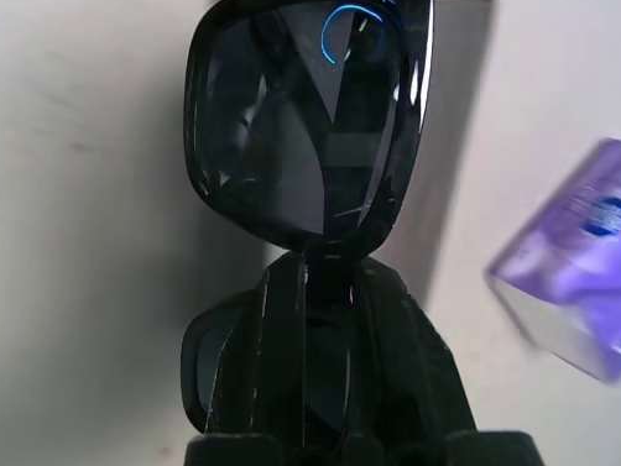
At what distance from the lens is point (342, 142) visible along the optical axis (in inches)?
4.37

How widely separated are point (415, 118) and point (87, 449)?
197 millimetres

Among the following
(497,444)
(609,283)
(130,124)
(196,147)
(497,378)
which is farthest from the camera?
(497,378)

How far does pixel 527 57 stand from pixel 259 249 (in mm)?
168

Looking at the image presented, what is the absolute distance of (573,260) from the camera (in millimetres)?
276

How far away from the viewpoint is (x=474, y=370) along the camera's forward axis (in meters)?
0.345

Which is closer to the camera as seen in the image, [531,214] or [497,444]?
[497,444]

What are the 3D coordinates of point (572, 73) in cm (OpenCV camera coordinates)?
(14.3, -8.7, 27.5)

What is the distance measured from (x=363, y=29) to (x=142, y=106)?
92mm

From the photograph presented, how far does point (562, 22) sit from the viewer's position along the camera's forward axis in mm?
255

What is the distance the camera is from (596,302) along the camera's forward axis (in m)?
0.271

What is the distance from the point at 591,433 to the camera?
0.504 meters

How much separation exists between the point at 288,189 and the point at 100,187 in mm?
87

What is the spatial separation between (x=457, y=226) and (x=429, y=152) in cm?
8.8

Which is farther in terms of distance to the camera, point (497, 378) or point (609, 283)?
point (497, 378)

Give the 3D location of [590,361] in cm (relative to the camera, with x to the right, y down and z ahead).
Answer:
(17.0, 7.8, 30.7)

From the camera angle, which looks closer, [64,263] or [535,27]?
[64,263]

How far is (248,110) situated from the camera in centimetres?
10.8

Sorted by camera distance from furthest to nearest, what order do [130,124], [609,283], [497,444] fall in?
[609,283], [130,124], [497,444]

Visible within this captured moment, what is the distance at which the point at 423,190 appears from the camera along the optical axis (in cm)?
20.5

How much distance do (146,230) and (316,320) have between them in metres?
0.089

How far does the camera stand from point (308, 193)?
0.377 feet

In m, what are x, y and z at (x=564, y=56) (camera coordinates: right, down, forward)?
(0.135, -0.094, 0.266)
